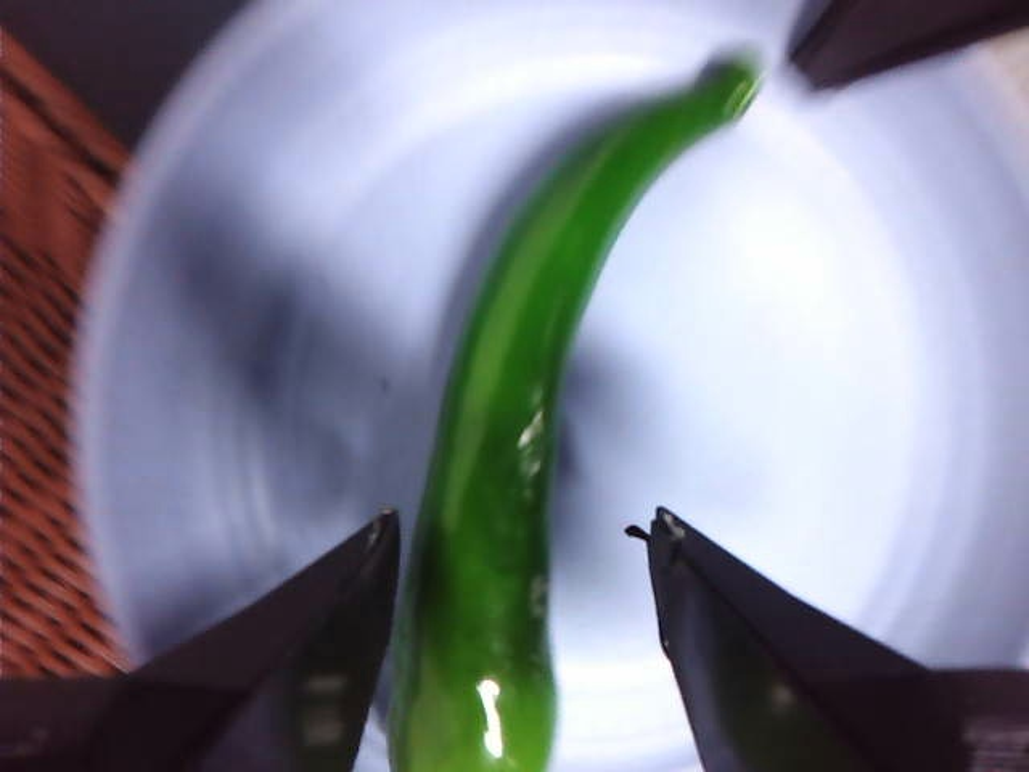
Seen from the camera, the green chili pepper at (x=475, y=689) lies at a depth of 13 centimetres.
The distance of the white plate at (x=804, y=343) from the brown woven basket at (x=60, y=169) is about 18 centimetres.
